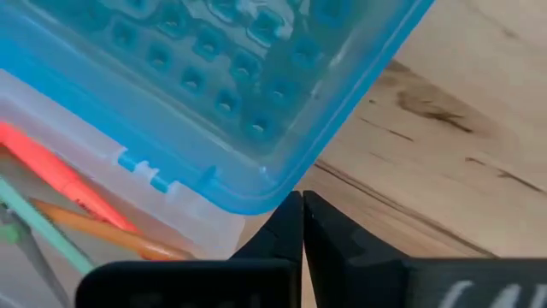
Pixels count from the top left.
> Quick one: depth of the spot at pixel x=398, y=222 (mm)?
123 millimetres
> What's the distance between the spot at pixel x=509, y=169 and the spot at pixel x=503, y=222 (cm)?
2.4 centimetres
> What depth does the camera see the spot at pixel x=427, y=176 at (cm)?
11.3 centimetres
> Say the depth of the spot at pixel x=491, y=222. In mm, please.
114 millimetres
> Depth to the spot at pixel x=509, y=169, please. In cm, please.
10.5 centimetres
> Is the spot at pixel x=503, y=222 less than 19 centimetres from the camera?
yes
